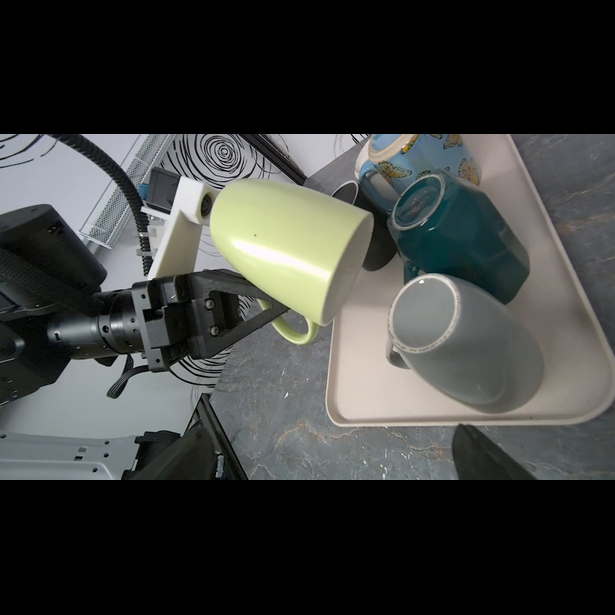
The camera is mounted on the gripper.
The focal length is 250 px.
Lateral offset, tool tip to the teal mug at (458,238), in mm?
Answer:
right: 93
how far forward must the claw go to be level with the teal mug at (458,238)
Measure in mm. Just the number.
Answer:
115
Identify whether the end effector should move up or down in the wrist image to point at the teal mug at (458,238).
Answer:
up
